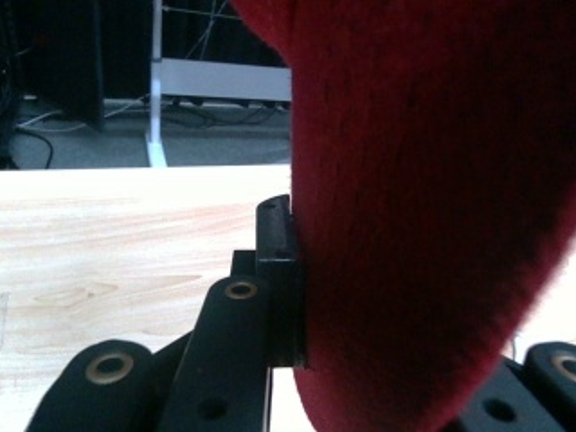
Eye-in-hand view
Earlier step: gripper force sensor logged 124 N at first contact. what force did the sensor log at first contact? 124 N
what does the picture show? A wrist-camera view of a black gripper with a fuzzy dark red item between its fingers, above a light wood-grain table, with cables and a metal frame on the floor behind.
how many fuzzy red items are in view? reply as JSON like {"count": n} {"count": 1}
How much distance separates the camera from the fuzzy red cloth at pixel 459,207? 0.046 meters
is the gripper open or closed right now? It's open, with the fingers apart and something between them.
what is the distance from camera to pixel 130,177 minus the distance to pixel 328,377 0.362 meters
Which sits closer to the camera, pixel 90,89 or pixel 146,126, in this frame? pixel 90,89
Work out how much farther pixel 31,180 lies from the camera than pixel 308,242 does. 0.314 meters
